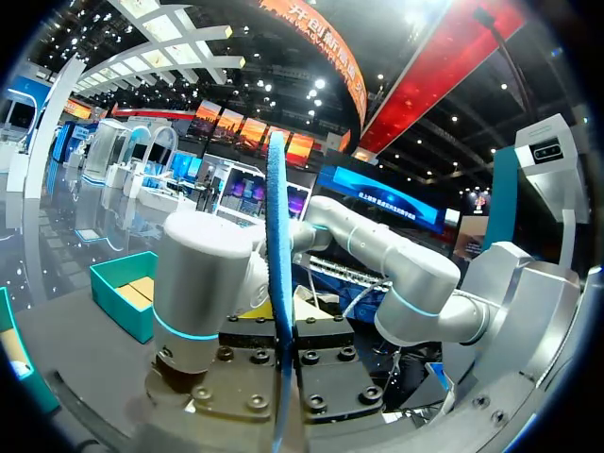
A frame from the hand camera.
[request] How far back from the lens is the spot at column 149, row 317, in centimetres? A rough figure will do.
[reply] 43cm
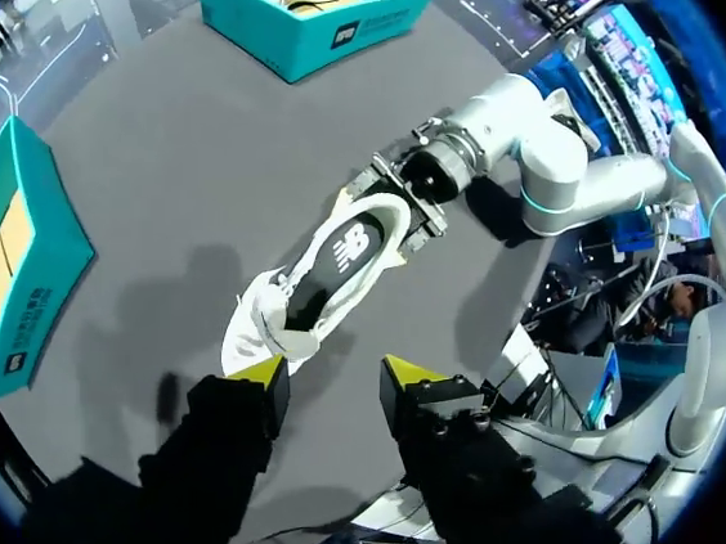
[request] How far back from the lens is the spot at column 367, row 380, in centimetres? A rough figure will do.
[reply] 37cm
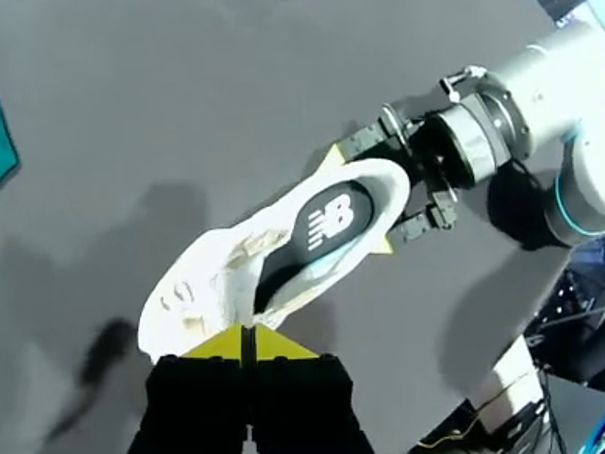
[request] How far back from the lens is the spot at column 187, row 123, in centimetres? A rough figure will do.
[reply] 34cm
